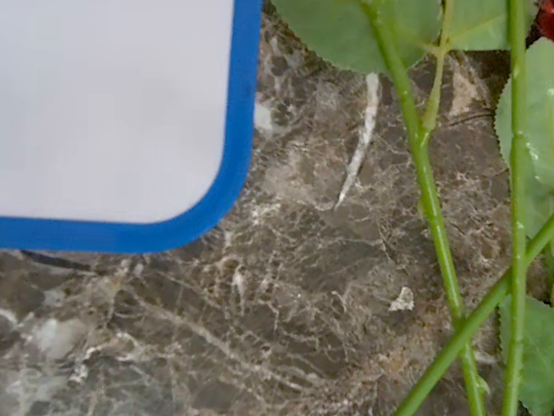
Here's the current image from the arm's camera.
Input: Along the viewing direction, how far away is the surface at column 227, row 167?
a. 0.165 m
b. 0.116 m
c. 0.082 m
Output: b
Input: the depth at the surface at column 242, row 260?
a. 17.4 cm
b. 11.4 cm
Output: a
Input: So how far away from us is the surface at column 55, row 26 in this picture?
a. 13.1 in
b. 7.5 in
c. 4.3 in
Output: c
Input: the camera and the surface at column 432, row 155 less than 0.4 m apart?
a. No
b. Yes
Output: b
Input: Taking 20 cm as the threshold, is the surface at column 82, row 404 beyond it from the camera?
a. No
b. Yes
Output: a
